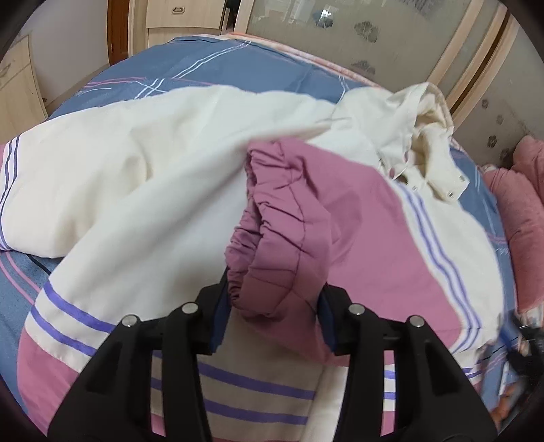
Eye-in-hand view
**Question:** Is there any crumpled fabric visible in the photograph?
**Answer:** Yes, crumpled fabric is visible in the photograph.

**Question:** Give me the range from the camera to the spot at pixel (x=335, y=98). I need it in centimeters. Round it. Say it as you would aloud.
**Answer:** thirty-five centimetres

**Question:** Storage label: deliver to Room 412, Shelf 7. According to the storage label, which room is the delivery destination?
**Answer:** Room 412.

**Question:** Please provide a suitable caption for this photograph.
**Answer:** A gripper reaches toward crumpled fabric lying on a padded surface.

**Question:** Please report the distance between the lens and the spot at pixel (x=99, y=235). I need it in centimeters. Round it. Say it as you would aloud.
**Answer:** eight centimetres

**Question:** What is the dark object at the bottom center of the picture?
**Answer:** It is a dark robotic gripper with two jaws.

**Question:** What's the camera's distance to the point at (x=357, y=217) (centimeters)? Round it. Say it as you would aloud.
**Answer:** fourteen centimetres

